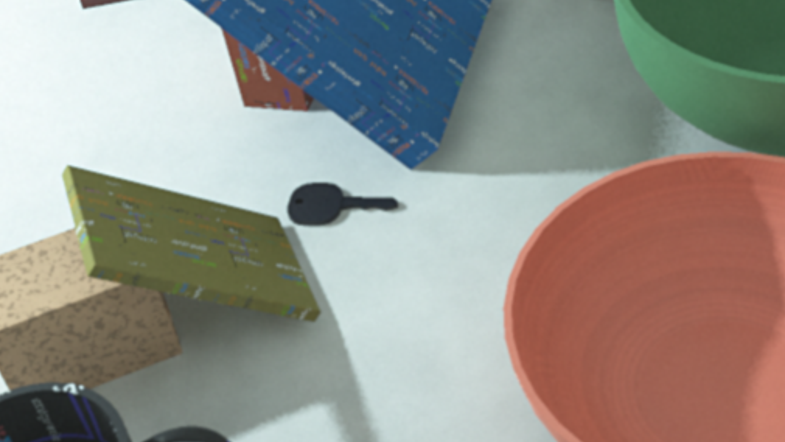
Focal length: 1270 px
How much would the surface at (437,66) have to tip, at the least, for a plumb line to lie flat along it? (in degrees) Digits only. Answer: 44
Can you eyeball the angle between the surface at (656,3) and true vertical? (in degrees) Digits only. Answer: 29
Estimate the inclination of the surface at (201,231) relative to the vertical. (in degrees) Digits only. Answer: 48
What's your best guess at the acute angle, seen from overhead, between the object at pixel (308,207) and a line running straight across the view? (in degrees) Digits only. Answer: 9
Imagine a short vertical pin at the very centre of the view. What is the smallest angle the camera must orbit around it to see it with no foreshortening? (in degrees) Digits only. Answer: 45
